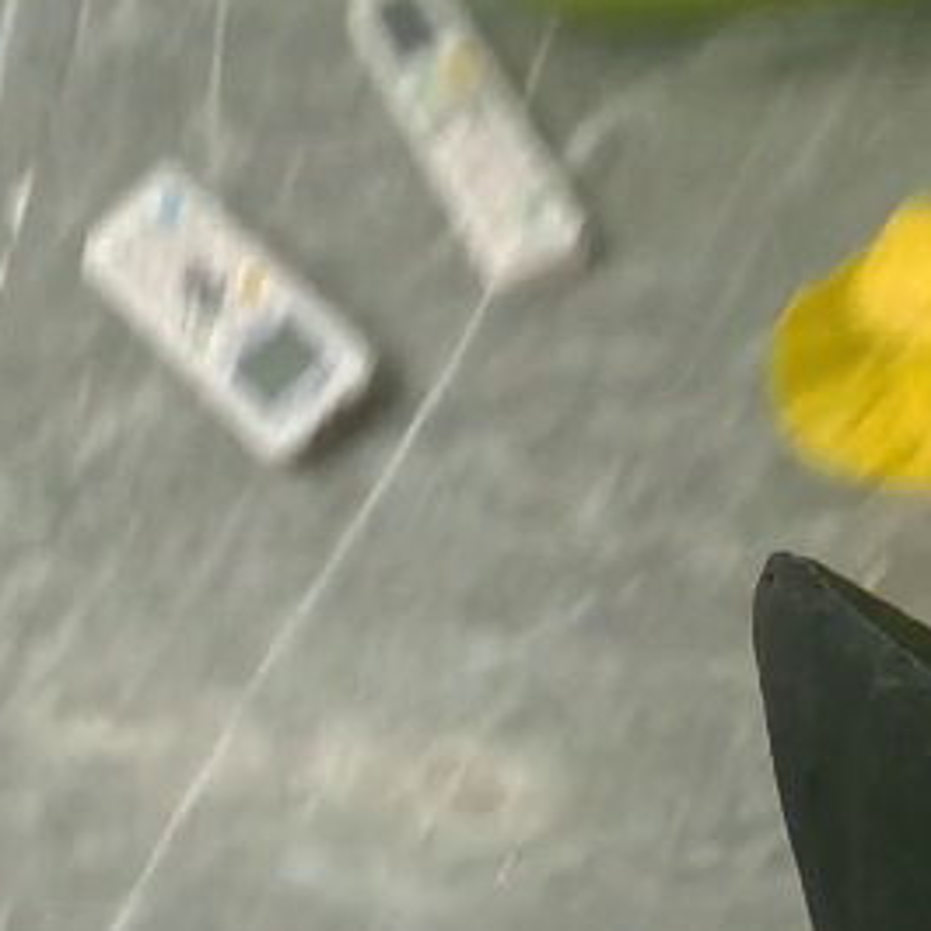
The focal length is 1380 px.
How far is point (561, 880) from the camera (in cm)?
39.4
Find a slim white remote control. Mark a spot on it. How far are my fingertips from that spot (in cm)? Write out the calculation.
Where the fingertips would meet: at (358, 583), depth ≈ 14.9 cm
Slim white remote control: at (260, 348), depth ≈ 47.3 cm
Forward = object depth - fingertip depth = 47.3 - 14.9 = 32.4 cm
Right of the fingertips ≈ -4.5 cm
Down from the fingertips ≈ -4.0 cm
Straight-line distance = sqrt(forward^2 + right^2 + down^2) = sqrt(32.4^2 + (-4.5)^2 + (-4.0)^2) = 33.0 cm
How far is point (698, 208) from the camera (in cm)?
47.0
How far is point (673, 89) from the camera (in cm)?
49.2
